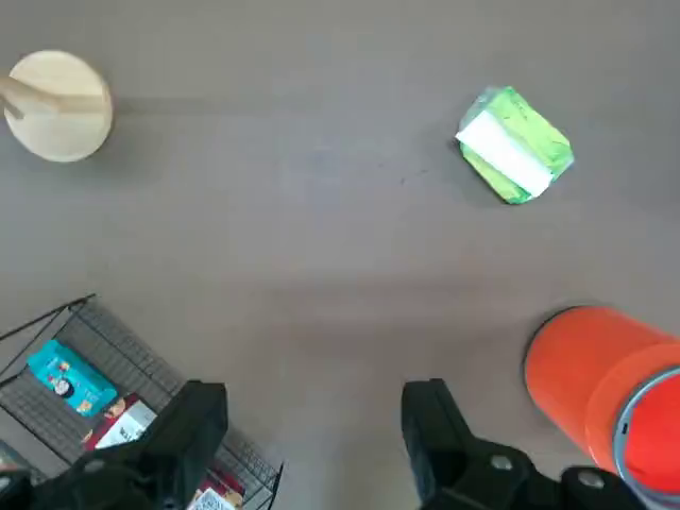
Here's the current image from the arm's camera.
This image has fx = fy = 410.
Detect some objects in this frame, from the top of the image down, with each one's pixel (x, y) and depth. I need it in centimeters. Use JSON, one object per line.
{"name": "wooden paper towel holder", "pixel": [57, 105], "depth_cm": 56.5}
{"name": "green white package", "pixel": [517, 152], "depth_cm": 52.2}
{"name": "black wire basket", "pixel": [83, 325], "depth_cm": 62.3}
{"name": "blue snack package", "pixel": [55, 366], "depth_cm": 58.0}
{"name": "orange bucket", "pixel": [609, 379], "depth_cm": 44.0}

